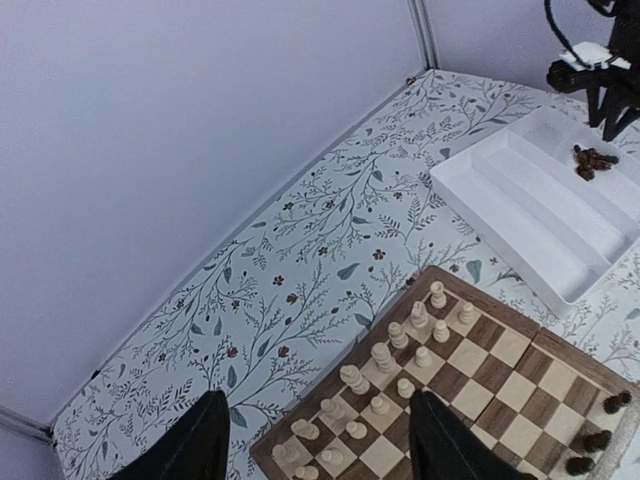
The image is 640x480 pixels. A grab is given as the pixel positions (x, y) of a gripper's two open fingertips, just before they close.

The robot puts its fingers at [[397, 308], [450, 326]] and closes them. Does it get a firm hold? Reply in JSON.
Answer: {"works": false, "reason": "blocked"}

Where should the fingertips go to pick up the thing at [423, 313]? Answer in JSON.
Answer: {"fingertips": [[408, 316], [435, 322]]}

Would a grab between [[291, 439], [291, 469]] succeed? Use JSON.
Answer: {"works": true}

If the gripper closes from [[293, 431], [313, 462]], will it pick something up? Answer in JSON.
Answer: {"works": false, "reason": "slips"}

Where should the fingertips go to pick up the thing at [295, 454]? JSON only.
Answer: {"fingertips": [[276, 441], [296, 472]]}

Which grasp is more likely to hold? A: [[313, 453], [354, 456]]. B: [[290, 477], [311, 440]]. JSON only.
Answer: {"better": "A", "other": "misses"}

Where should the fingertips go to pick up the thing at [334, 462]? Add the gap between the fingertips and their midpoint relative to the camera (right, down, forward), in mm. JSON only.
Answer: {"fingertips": [[330, 475], [338, 438]], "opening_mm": 37, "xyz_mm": [15, 203, 269]}

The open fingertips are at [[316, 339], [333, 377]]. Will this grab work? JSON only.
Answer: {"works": false, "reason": "misses"}

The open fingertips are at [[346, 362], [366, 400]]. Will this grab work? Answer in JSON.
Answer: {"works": true}

